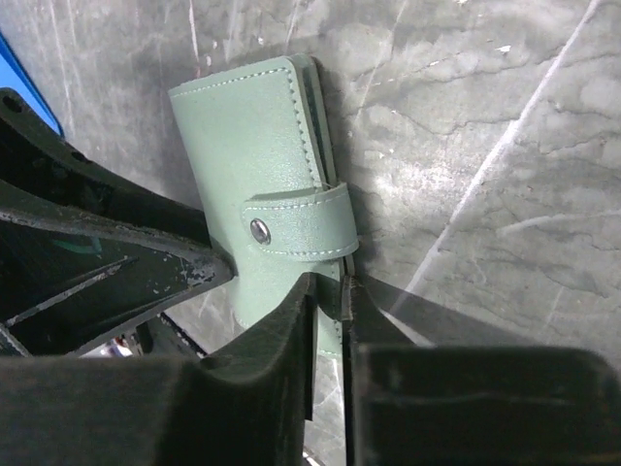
Prompt: Distance of the spot at pixel x=451, y=116 from the lens? In centimetres, please. Digits only.
Response: 10.3

Prompt: Tell me how far into the scene the spot at pixel x=430, y=225 sits, measured from the camera. In centimetres, please. Digits only.
Response: 12.0

Prompt: From this vantage point, how far off is the spot at pixel x=598, y=249? In centimetres, please. Digits only.
Response: 8.8

Prompt: what depth is the spot at pixel x=619, y=340 at
In centimetres, please. Digits only.
Response: 9.1

Prompt: From this vantage point, how far off is the spot at pixel x=608, y=23? In centimetres, please. Digits only.
Response: 7.3

Prompt: What's the camera's distance to the spot at pixel x=1, y=37? In centimetres, please. Digits only.
Response: 38.8

Prompt: Guess how far the spot at pixel x=241, y=258 is from the lens. In centimetres, please. Digits only.
Response: 17.2

